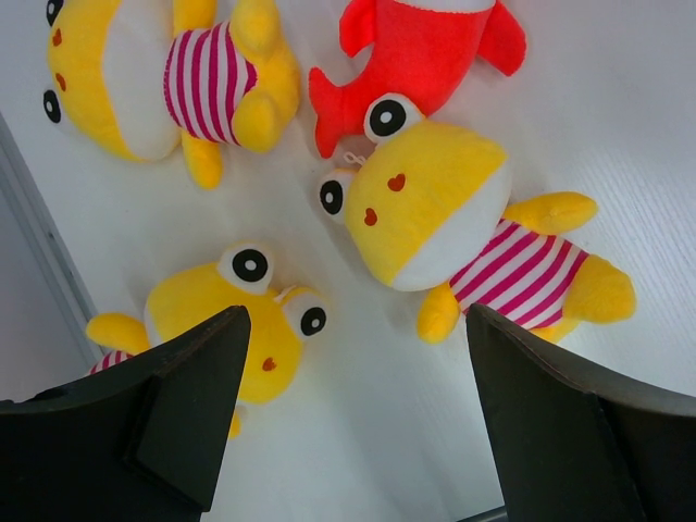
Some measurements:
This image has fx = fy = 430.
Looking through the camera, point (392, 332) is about 34.1 cm away.
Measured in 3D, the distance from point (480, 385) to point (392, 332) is 20.7 cm.
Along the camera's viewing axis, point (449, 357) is 33.5 cm out.
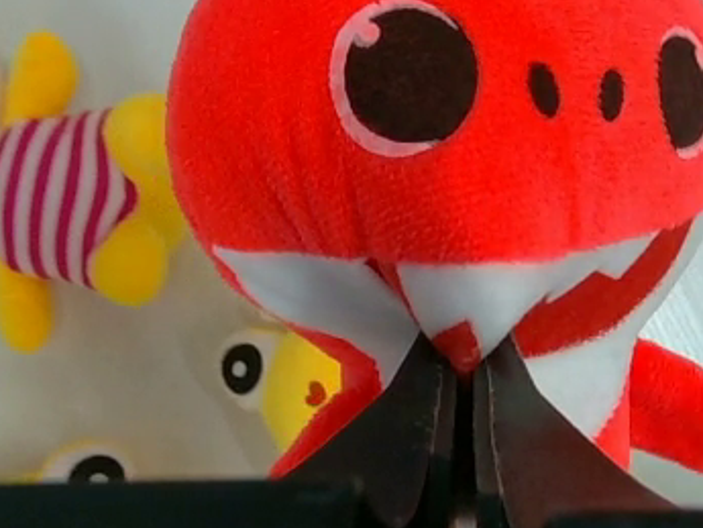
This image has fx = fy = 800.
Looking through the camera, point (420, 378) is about 11.4 cm away.
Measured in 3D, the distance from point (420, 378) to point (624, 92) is 5.6 cm.
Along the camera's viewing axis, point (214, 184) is 13.1 cm out.
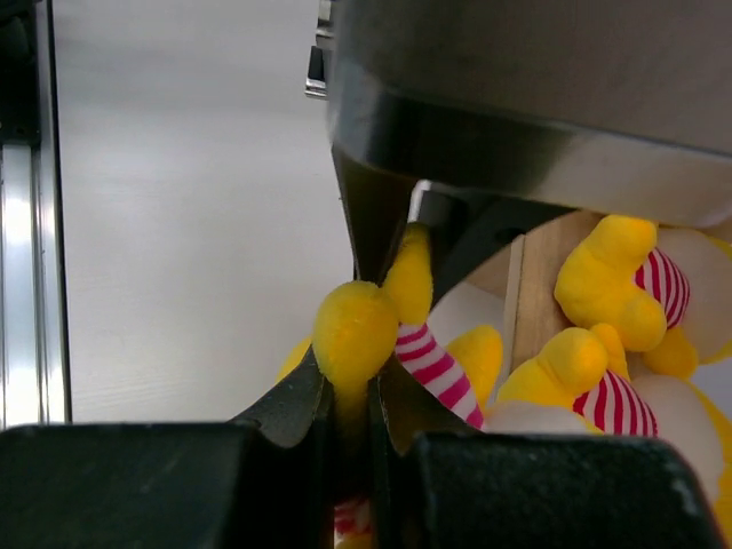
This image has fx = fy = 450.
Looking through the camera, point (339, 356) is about 10.1 cm away.
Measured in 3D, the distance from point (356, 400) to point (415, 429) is 1.8 cm.
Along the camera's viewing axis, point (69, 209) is 43.3 cm out.
